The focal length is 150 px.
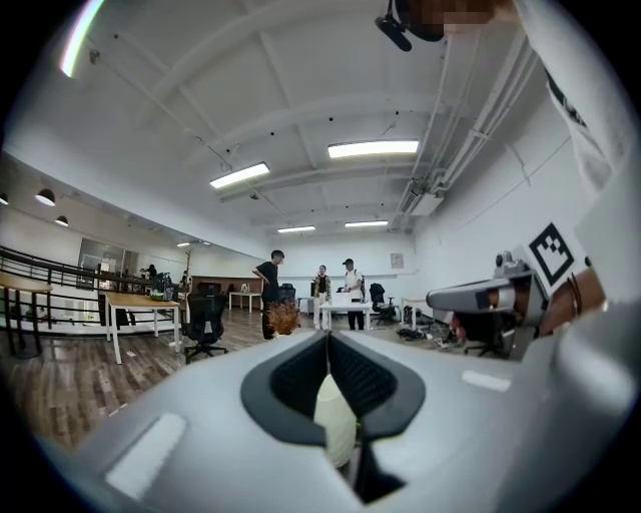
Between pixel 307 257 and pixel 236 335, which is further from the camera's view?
pixel 307 257

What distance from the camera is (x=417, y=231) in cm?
450.4

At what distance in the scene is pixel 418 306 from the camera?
3.931 meters

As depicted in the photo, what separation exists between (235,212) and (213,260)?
2.929m

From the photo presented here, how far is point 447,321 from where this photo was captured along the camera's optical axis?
2.733 metres

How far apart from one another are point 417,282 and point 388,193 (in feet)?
10.116

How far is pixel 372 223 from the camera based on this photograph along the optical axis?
3.932 m

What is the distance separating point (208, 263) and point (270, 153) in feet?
18.266

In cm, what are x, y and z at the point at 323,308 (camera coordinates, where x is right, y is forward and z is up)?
(-1.2, 240.8, -86.4)

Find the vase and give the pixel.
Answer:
[336, 426]

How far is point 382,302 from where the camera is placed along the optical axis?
4110 mm

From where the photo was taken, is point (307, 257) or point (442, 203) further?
point (307, 257)

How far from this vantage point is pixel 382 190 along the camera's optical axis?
3280 mm

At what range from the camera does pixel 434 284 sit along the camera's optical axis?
347.4 centimetres

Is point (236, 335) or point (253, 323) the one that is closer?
point (236, 335)

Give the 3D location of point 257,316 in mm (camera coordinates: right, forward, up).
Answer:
(-2183, 4576, -2004)

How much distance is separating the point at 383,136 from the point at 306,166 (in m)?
1.605

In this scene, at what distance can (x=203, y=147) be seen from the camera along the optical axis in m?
2.039
